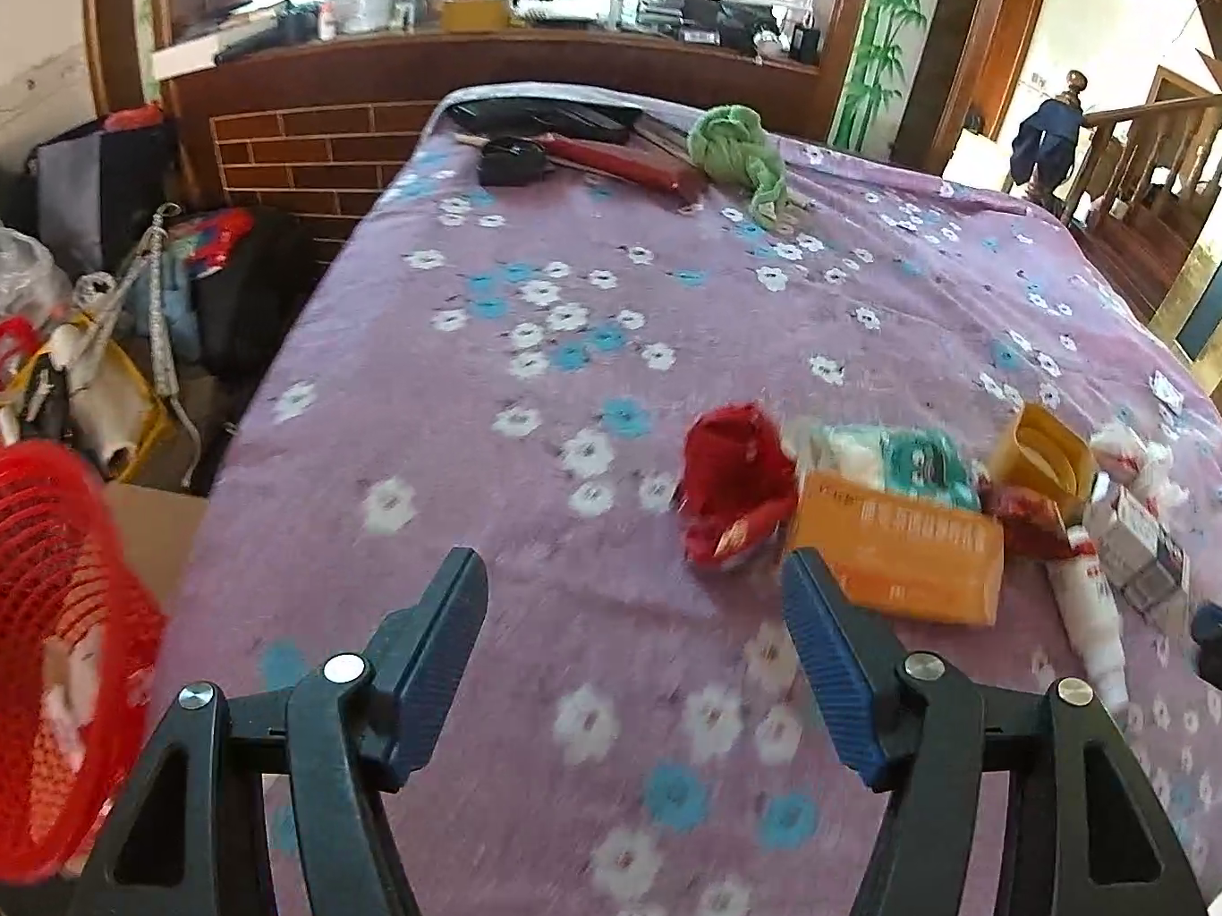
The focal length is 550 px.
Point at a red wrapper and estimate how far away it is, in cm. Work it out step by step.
Location: (734, 480)
Opposite edges: (720, 406), (748, 555)
Apparent span = √((748 − 720)² + (555 − 406)²) = 152 px
Physical span ≈ 5.7 cm
Depth = focal length × physical span / apparent span = 550 × 5.7 / 152 = 20.6 cm
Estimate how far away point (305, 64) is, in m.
0.636
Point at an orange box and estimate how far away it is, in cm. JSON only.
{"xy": [899, 553], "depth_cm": 19.2}
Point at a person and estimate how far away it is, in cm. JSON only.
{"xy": [1047, 141], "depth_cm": 196.7}
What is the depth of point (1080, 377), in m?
0.368
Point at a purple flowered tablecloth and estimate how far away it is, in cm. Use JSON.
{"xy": [550, 320], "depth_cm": 30.7}
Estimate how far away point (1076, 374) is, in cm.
37.1
